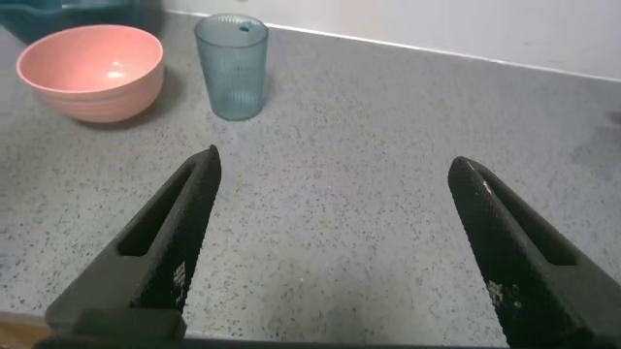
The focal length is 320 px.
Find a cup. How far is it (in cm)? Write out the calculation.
Location: (231, 66)
Edge pixels: (202, 67), (266, 67)
Size in the image = 266 - 202 = 64 px
Actual size ~ 7.5 cm
Distance = focal length * actual size / size in the image = 320 * 7.5 / 64 = 37.5 cm
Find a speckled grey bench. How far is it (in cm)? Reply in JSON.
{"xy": [389, 194], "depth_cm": 36.9}
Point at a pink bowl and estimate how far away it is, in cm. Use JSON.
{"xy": [90, 71], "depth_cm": 40.9}
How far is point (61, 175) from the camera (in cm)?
33.5
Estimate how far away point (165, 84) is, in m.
0.458
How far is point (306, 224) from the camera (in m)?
0.329
